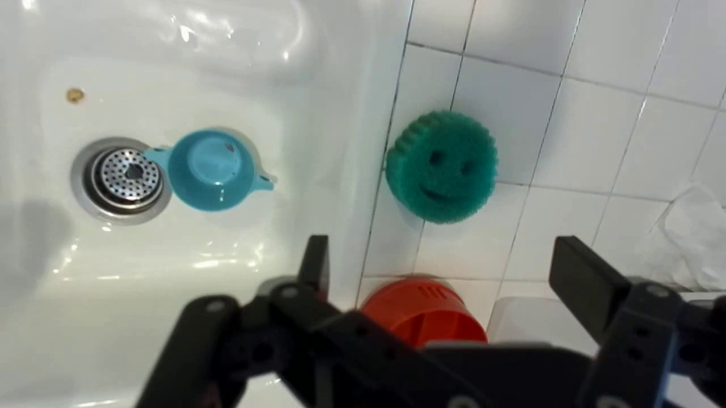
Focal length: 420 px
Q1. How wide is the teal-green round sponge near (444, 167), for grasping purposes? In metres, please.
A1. 0.097 m

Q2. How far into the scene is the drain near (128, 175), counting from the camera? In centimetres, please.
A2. 51.2 cm

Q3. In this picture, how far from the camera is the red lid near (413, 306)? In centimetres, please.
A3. 37.2 cm

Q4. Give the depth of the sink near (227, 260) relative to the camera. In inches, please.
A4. 22.8 in

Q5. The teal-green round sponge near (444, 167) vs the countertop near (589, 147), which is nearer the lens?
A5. the teal-green round sponge

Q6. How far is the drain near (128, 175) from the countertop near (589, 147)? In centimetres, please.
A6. 53.1 cm

